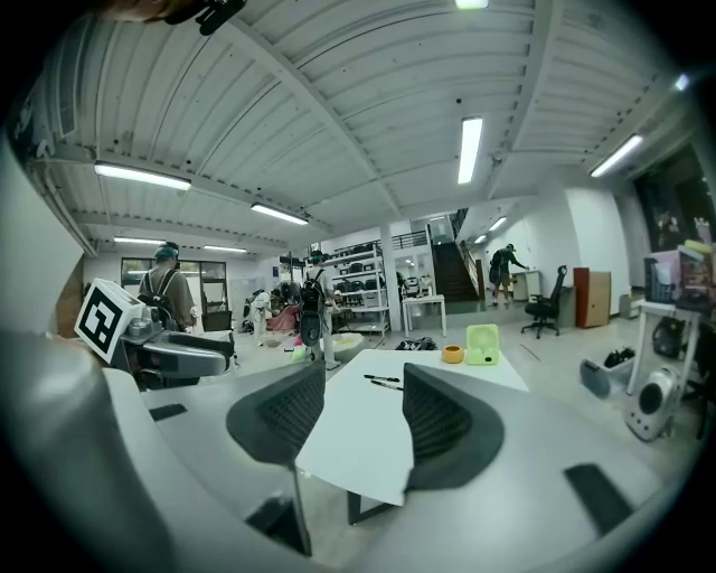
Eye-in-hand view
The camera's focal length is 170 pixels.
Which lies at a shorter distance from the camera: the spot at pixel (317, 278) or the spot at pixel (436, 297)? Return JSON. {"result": "spot at pixel (317, 278)"}
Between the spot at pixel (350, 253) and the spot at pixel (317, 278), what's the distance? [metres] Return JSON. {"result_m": 1.88}
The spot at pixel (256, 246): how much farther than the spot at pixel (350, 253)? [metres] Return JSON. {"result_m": 0.64}
